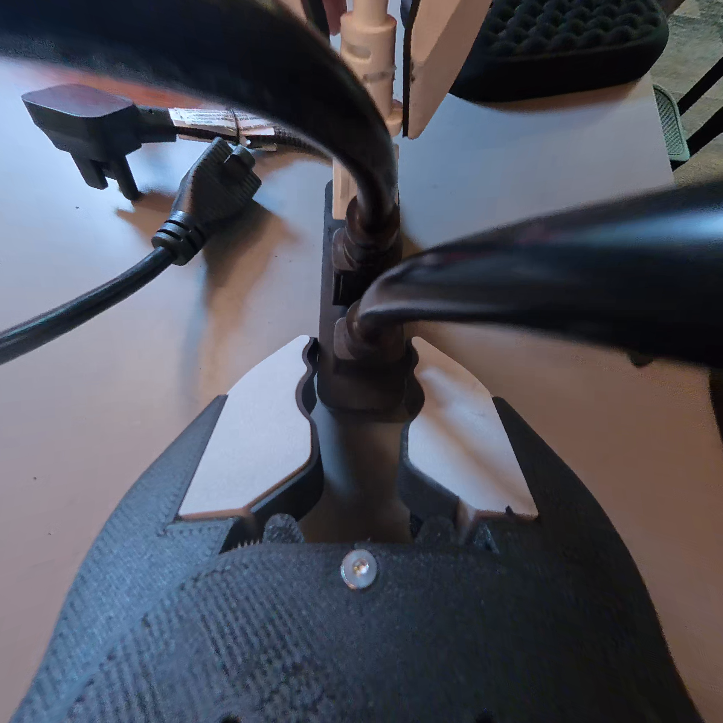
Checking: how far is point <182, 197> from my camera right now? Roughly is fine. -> From the lens, point <182, 197> is about 0.14 m away.
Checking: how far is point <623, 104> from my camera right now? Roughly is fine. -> From the lens, point <623, 104> is about 0.22 m away.
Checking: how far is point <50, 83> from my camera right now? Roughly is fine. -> From the lens, point <50, 83> is about 0.19 m away.
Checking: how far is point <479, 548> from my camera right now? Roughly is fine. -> From the lens, point <479, 548> is about 0.06 m away.
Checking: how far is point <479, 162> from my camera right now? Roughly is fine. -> From the lens, point <479, 162> is about 0.19 m away.
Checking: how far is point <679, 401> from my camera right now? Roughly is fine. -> From the lens, point <679, 401> is about 0.16 m away.
